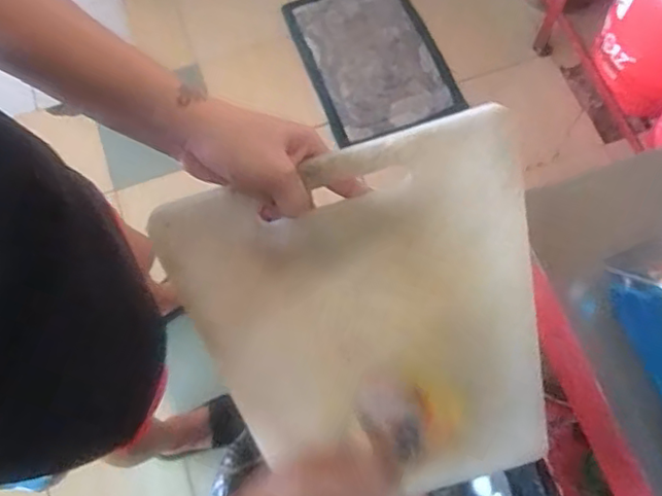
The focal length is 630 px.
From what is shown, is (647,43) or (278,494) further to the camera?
(647,43)

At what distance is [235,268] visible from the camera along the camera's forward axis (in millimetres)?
464

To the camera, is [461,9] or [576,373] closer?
[576,373]

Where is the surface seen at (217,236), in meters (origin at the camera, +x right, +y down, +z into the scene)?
(-0.080, -0.008, 0.447)

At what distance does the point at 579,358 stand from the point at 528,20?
1467 millimetres

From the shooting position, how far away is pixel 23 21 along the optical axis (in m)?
0.380

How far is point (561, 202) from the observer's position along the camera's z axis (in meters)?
0.719

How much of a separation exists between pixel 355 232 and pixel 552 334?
10.82 inches

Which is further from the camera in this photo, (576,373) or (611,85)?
(611,85)

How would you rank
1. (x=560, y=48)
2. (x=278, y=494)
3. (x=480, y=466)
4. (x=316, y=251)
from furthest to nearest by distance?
(x=560, y=48), (x=480, y=466), (x=278, y=494), (x=316, y=251)

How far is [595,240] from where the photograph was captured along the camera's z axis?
69.5 centimetres

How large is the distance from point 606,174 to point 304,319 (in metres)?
0.398

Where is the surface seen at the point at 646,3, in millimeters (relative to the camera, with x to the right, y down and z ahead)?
(690, -536, 1413)

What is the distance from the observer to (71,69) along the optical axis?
1.289ft

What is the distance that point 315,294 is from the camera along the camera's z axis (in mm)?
484

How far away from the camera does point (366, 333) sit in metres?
0.509

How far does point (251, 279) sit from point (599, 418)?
36.9 cm

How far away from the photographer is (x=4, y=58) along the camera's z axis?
1.305 feet

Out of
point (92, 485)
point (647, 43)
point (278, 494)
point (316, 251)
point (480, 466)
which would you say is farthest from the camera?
point (647, 43)

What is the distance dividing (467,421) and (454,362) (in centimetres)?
7.3

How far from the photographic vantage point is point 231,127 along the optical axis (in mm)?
402

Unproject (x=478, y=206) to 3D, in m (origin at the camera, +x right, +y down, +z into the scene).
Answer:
(0.106, -0.030, 0.459)

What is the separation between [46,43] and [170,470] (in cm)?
114.7
